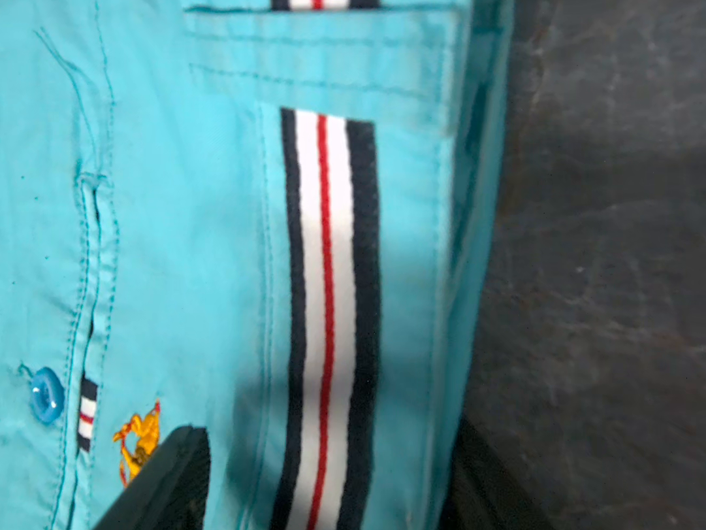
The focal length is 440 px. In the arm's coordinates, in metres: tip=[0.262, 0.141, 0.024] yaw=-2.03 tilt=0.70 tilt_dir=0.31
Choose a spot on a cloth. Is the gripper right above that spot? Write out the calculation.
Cloth: at (176, 141)
Going straight down, the gripper lands at: (324, 464)
Error right in the image ≈ -0.033 m
Error up in the image ≈ 0.066 m
Image right, in the arm's axes = (cos(yaw), sin(yaw)) = (cos(-2.03), sin(-2.03)) = (-0.443, -0.896)
Image up, in the arm's axes = (-sin(yaw), cos(yaw)) = (0.896, -0.443)
Move = error right × image right + error up × image up = -0.033 × (-0.443, -0.896) + 0.066 × (0.896, -0.443) = (0.074, 0.000) m
Target = tip + move = (0.262, 0.141) + (0.074, 0.000) = (0.336, 0.141) m
Distance to move = √(0.074² + 0.000²) = 0.074 m
Lined up (within 0.02 m)? 0.074 ≥ 0.02, so no
